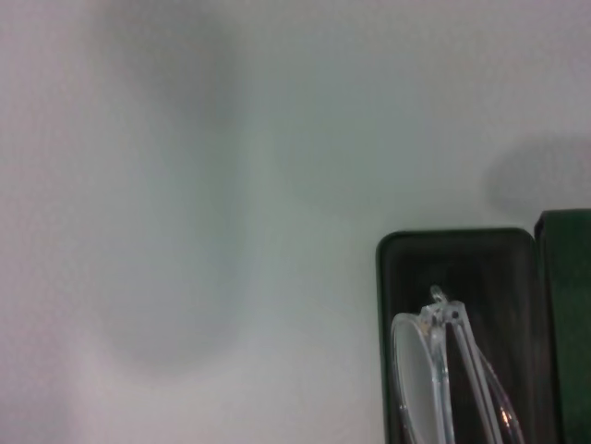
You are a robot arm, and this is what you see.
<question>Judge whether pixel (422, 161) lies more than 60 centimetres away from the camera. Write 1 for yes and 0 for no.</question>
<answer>0</answer>
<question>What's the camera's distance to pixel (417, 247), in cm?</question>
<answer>23.3 centimetres</answer>
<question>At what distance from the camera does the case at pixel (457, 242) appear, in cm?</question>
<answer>23.3 centimetres</answer>
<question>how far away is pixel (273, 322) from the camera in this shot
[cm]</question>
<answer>24.8 centimetres</answer>
